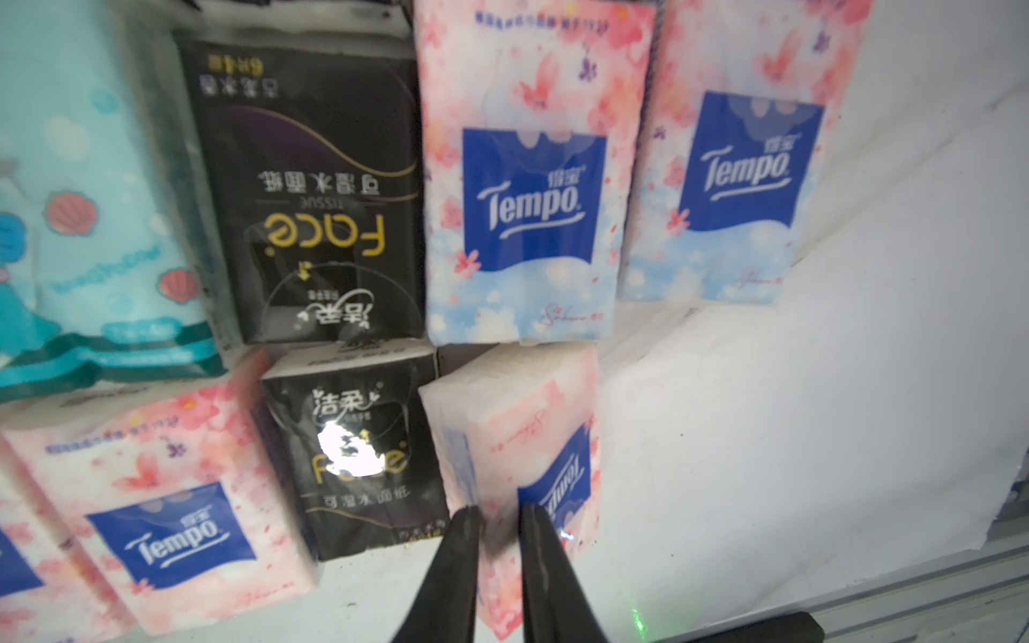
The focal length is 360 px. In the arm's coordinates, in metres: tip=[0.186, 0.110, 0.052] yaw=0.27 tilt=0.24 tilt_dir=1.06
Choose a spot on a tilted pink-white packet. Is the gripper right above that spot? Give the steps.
Tilted pink-white packet: at (519, 423)
Where the gripper would land: (503, 528)
Gap right in the image ≈ 0.005 m
Gap up in the image ≈ 0.028 m
Image right, in the arm's axes = (cos(yaw), sin(yaw)) = (cos(0.27), sin(0.27)) = (0.964, 0.267)
Image up, in the arm's axes = (-sin(yaw), cos(yaw)) = (-0.267, 0.964)
Move = gap right × image right + gap up × image up = 0.005 × (0.964, 0.267) + 0.028 × (-0.267, 0.964) = (-0.003, 0.028) m
Target = tip + move = (0.186, 0.110) + (-0.003, 0.028) = (0.183, 0.138) m
Length of the move = √((-0.003)² + 0.028²) = 0.028 m
Lined up (within 0.02 m)? 0.028 ≥ 0.02, so no
